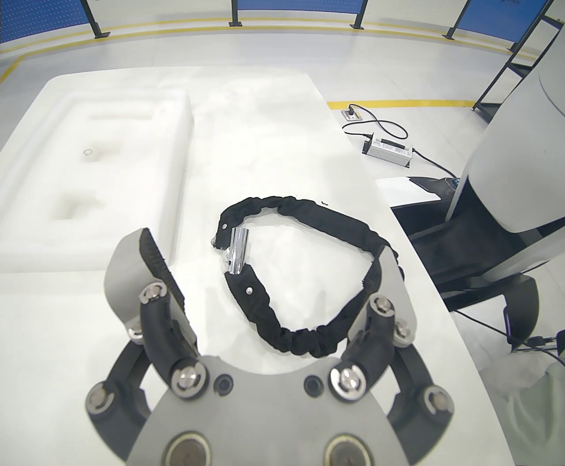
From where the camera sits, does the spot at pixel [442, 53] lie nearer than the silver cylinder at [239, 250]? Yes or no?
No

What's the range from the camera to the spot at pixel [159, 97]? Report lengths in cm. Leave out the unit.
33.4

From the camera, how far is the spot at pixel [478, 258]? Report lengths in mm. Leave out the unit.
537

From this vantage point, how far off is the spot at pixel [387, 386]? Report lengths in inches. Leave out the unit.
7.7

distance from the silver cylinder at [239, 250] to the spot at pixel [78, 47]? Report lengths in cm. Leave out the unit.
314.8

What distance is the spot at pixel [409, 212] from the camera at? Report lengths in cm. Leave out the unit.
63.0

